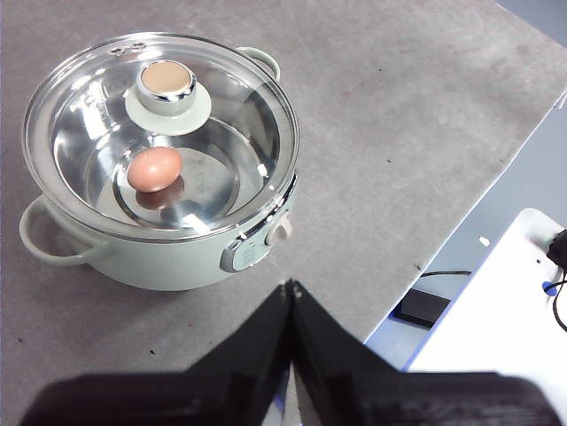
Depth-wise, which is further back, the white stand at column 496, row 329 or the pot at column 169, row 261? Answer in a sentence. Looking at the white stand at column 496, row 329 and the pot at column 169, row 261, the one further back is the white stand.
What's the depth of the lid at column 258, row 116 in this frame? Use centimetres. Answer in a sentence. In camera coordinates, the lid at column 258, row 116 has a depth of 44.8 cm.
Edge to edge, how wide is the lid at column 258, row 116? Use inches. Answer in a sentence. The real-world width of the lid at column 258, row 116 is close to 9.6 in.
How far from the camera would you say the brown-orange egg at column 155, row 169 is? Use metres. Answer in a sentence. The camera is separated from the brown-orange egg at column 155, row 169 by 0.378 m.
